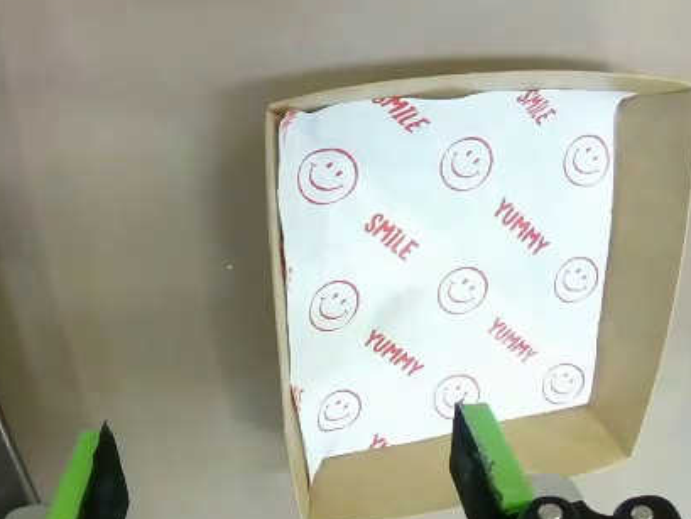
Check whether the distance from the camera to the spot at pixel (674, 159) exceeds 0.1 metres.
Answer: yes
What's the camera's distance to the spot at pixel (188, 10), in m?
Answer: The depth is 0.155 metres.
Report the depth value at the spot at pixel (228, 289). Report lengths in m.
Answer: Around 0.188 metres.
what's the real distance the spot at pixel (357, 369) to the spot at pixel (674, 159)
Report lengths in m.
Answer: Approximately 0.127 metres.
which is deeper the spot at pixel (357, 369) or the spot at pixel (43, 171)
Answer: The spot at pixel (357, 369), I'd say.
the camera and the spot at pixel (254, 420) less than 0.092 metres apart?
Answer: no
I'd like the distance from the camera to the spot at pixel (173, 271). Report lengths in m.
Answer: 0.182 metres, roughly.
